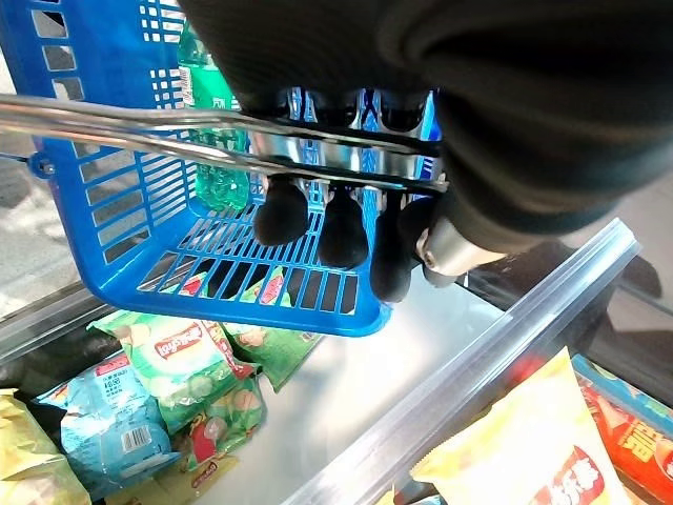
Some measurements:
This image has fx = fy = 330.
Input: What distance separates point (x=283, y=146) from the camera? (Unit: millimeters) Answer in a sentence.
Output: From where the picture was taken, point (x=283, y=146) is about 113 mm away.
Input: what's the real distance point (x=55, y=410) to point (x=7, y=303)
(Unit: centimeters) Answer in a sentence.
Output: The segment joining point (x=55, y=410) and point (x=7, y=303) has a length of 22.0 cm.
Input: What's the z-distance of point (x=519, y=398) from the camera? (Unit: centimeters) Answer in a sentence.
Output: The range from the camera to point (x=519, y=398) is 30.4 cm.
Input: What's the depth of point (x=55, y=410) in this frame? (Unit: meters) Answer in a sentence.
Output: Measured from the camera, point (x=55, y=410) is 0.512 m away.
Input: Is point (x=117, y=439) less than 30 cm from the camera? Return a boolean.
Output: false
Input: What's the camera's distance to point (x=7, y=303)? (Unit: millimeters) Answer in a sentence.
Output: In camera coordinates, point (x=7, y=303) has a depth of 571 mm.
